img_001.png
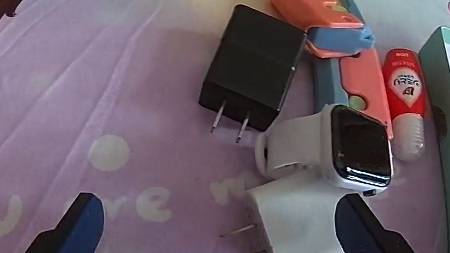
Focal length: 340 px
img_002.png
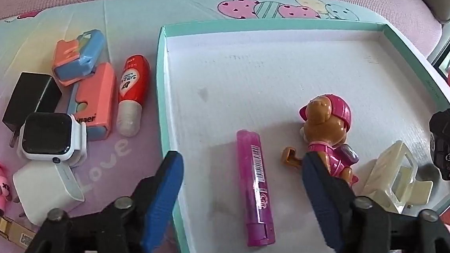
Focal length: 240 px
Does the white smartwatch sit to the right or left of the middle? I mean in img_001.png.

right

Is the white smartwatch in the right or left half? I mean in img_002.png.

left

